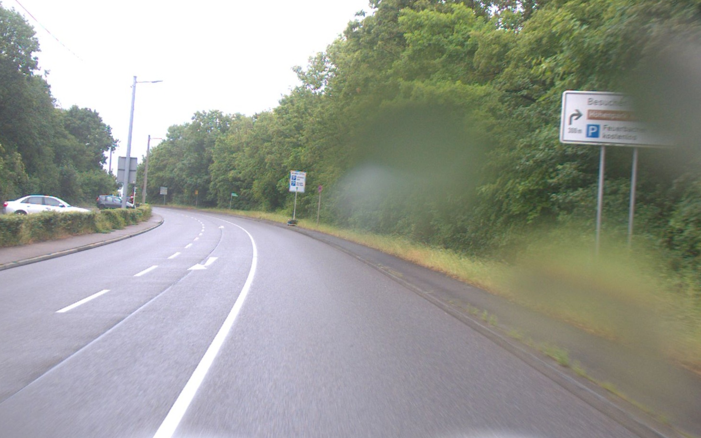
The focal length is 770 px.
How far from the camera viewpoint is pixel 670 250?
14.9 m

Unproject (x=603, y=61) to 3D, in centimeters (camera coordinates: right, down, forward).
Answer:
(557, -330, 1709)

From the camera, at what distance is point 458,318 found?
36.6 ft

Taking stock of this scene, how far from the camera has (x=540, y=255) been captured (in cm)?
1901

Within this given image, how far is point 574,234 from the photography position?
721 inches

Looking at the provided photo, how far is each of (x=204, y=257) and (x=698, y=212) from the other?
1419cm

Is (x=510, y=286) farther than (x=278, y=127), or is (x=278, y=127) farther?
(x=278, y=127)

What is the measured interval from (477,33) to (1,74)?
57781 millimetres

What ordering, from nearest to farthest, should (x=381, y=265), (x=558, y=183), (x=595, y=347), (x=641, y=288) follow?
(x=595, y=347) → (x=641, y=288) → (x=558, y=183) → (x=381, y=265)

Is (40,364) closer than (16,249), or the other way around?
(40,364)

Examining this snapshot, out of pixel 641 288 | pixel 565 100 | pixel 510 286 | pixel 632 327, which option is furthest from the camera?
pixel 565 100

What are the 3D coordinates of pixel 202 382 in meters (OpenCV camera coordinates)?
(-1.32, 1.39, 6.84)

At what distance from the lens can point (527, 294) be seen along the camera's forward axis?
12.6 m

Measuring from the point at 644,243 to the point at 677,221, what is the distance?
1.07 meters

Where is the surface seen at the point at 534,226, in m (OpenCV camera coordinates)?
(5.01, 0.19, 21.11)

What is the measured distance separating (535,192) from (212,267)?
825 centimetres

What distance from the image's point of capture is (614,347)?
8421mm

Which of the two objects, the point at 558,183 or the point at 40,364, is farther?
the point at 558,183

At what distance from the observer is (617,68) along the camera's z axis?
18.5 m

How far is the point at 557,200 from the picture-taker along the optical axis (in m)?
18.4

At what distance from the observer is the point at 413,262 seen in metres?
22.2

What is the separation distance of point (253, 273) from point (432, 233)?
1569cm

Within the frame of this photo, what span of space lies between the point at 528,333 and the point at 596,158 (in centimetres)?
1054
